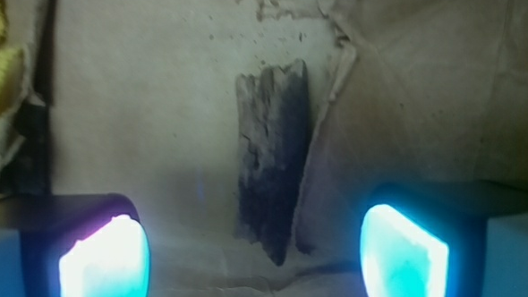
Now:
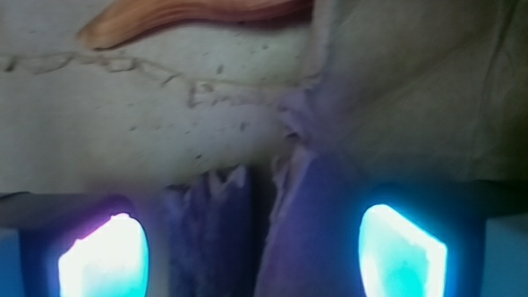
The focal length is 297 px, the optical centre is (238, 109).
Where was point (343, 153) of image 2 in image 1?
[383, 60]
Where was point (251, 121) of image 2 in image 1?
[307, 32]
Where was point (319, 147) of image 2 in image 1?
[364, 52]
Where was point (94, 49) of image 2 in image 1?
out of view
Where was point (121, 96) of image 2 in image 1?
[203, 9]
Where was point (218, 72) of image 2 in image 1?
out of view
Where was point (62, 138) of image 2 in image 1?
[153, 43]
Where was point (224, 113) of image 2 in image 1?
[285, 25]
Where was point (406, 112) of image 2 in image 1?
[439, 26]
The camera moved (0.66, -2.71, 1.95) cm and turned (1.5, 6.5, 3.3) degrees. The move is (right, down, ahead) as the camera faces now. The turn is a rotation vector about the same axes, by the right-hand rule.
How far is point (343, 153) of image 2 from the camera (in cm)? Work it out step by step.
In image 1: (383, 60)
Lens distortion: small
Without the rotation = (383, 60) rotated by (-1.5, -6.5, -3.3) degrees = (340, 63)
Parallax in y = 63 − 153 = -90 px
Pixels from centre = 63 − 109 = -46 px
Depth = (focal length × move down − pixels from centre × move ahead) / parallax = (297 × (-2.71) − (-46) × 1.95) / (-90) = (-804.87 − (-89.7)) / (-90) = -715.17 / (-90) = 7.9 cm
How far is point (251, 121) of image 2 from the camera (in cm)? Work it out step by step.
In image 1: (307, 32)
Lens distortion: small
Without the rotation = (307, 32) rotated by (-1.5, -6.5, -3.3) degrees = (268, 39)
Parallax in y = 39 − 121 = -82 px
Pixels from centre = 39 − 109 = -70 px
Depth = (focal length × move down − pixels from centre × move ahead) / parallax = (297 × (-2.71) − (-70) × 1.95) / (-82) = (-804.87 − (-136.5)) / (-82) = -668.37 / (-82) = 8.2 cm
